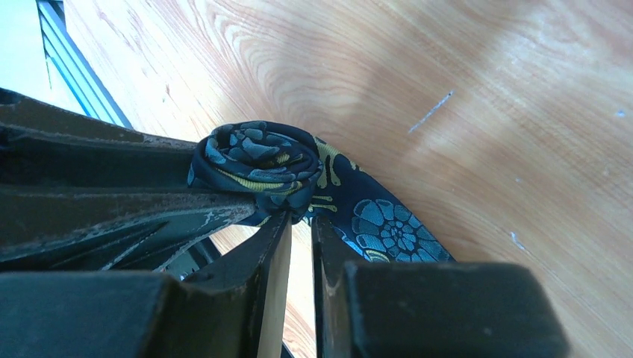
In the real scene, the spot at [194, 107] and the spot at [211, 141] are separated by 132 mm, point to point.
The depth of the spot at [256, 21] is 166 mm.
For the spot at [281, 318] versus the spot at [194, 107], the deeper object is the spot at [194, 107].
